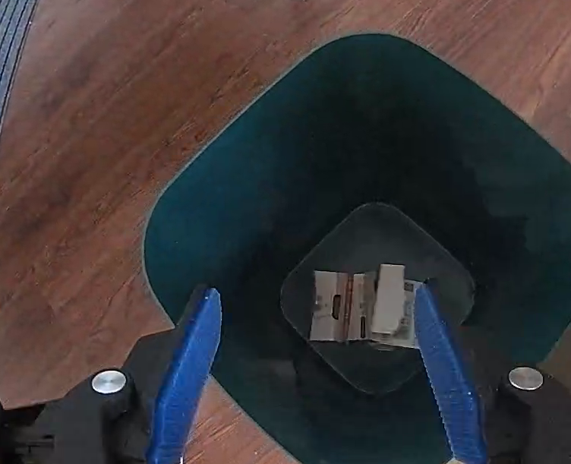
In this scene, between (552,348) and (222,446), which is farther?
(222,446)

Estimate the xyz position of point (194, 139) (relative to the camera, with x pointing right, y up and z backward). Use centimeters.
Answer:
(-12.4, 12.2, -61.0)

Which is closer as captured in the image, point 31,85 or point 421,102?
point 421,102

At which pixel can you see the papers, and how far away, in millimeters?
(364, 303), 492 millimeters

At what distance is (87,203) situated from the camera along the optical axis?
61.9 cm

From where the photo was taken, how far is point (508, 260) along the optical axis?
37.4 cm

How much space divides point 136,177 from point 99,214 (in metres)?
0.074

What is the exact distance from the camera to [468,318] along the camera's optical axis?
0.467 meters

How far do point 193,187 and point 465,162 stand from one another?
20.1 centimetres

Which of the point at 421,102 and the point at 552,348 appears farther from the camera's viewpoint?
the point at 421,102

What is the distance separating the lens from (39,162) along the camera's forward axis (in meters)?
0.658

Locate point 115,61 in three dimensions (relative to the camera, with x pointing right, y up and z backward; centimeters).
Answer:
(-27.7, 26.5, -67.8)

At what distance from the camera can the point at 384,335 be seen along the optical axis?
0.462 metres

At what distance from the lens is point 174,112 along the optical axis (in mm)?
628

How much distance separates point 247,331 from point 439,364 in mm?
298

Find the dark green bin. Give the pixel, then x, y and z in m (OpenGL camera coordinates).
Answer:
(371, 128), at (0.071, 0.085, -0.376)

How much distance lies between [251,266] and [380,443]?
0.743 feet

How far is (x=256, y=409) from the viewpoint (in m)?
0.243

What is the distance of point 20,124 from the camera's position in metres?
0.690
